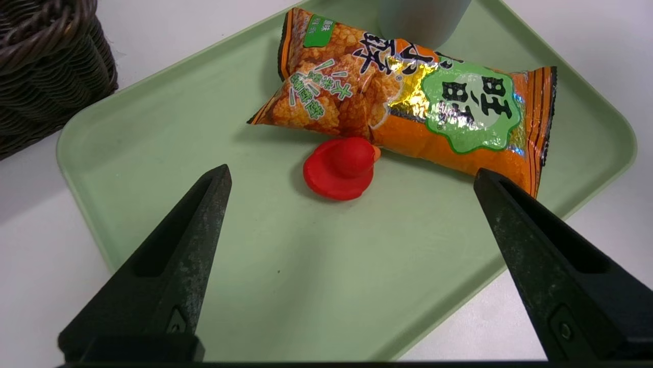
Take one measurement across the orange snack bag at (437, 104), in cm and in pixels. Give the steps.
Real span ≈ 20.6 cm
Edges: (277, 63), (549, 133)
Span in pixels = √((549 - 277)² + (133 - 63)²) = 281 px
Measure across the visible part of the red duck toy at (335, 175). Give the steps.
Real span ≈ 4.3 cm
Edges: (330, 199), (346, 137)
Span in pixels = √((346 - 330)² + (199 - 137)²) = 64 px
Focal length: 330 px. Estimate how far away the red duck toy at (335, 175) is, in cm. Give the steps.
Distance = focal length · real span / span in pixels = 330 · 4.3 / 64 = 22.2 cm
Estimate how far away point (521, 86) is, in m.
0.237
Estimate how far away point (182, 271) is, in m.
0.080
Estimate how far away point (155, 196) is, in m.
0.240
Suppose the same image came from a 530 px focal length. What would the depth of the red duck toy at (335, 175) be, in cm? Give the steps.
Distance = focal length · real span / span in pixels = 530 · 4.3 / 64 = 35.6 cm
